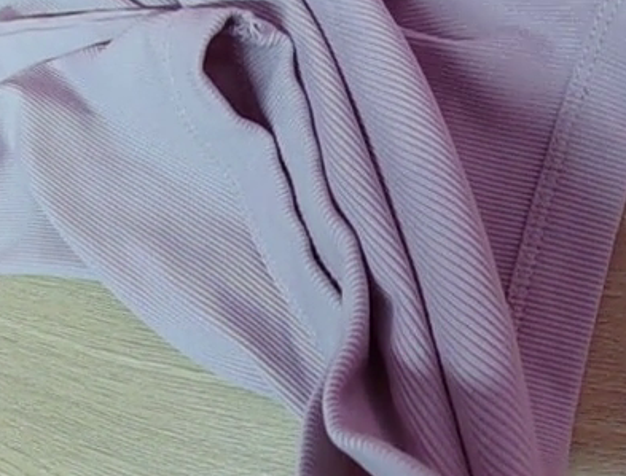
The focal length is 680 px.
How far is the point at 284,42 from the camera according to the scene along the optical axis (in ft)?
0.645

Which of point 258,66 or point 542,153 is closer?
point 542,153

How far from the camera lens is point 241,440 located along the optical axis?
0.653ft

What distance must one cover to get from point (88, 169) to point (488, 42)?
0.145 m

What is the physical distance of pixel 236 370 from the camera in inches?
7.86

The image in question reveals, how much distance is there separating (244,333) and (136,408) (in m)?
0.053

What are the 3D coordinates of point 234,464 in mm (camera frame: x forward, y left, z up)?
(199, 26, -68)

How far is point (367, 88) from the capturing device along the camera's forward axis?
0.175m

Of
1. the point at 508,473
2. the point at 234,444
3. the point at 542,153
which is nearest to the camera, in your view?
the point at 508,473

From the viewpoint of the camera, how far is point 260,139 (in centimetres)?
19.6

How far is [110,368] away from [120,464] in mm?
33

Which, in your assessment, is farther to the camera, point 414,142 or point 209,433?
point 209,433

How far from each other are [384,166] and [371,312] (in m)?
0.037

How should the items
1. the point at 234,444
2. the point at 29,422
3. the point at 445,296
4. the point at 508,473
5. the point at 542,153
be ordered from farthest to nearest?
1. the point at 29,422
2. the point at 234,444
3. the point at 542,153
4. the point at 445,296
5. the point at 508,473

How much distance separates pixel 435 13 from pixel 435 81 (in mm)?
23

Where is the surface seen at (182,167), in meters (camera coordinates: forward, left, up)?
(0.220, 0.044, 0.024)

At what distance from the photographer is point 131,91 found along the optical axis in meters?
0.232

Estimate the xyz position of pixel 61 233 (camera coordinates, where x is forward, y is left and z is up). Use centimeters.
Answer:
(23.2, 9.3, 0.4)

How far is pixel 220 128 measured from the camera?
0.206m

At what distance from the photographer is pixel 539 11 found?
0.590 ft

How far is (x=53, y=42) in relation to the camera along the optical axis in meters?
0.262

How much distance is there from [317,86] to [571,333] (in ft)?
0.317

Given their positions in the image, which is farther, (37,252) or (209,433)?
(37,252)
